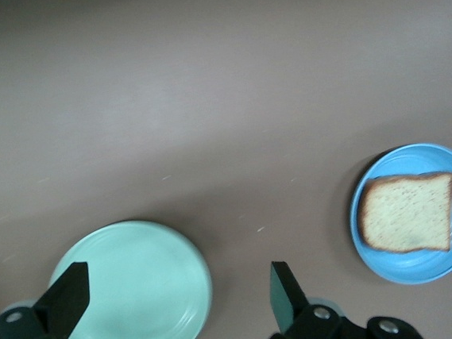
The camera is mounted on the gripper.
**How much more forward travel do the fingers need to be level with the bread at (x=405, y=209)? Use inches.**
Around 10.3 in.

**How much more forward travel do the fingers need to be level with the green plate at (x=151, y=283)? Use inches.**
Around 9.3 in.

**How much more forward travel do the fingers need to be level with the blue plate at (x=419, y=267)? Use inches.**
Around 10.7 in.

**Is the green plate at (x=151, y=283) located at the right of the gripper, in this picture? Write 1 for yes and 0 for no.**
0

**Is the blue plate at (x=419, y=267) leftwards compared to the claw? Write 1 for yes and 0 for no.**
0

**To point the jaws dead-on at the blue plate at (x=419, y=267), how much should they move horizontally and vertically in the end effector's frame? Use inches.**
Right: 13.0 in, then down: 5.1 in.

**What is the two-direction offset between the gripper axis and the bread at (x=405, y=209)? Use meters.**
Right: 0.297 m, then down: 0.042 m.

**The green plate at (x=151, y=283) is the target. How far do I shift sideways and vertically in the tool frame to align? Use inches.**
Left: 2.2 in, then down: 5.4 in.

